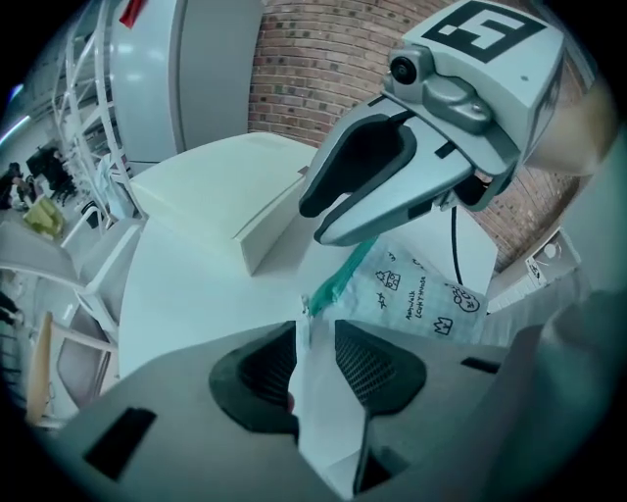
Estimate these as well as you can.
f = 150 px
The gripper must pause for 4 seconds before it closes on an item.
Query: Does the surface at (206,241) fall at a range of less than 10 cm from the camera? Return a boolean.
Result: false
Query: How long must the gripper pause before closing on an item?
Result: It must pause for 4 seconds.
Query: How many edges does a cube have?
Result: Twelve edges
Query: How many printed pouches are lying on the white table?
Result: Just one
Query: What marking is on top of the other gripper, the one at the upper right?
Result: It has a black and white square marker with a blocky pattern.
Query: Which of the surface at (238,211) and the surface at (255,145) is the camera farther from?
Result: surface at (255,145)
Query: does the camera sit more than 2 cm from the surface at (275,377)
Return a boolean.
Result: true
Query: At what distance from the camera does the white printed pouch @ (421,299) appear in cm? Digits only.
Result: 13.3
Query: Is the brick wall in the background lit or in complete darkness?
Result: Lit
